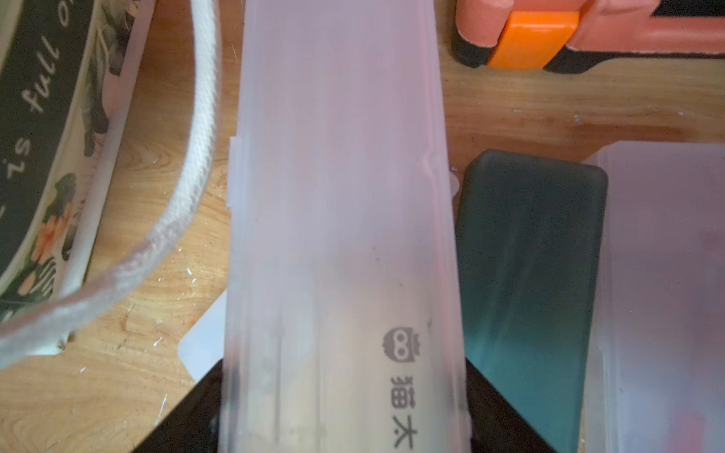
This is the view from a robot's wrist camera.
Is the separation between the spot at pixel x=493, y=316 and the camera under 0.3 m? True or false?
true
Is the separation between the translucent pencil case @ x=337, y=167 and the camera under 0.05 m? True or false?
false
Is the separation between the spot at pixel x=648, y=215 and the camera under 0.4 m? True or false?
true
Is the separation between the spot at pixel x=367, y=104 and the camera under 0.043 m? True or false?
false
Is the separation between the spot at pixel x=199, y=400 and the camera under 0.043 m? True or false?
false
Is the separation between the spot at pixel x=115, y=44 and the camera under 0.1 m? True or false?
false
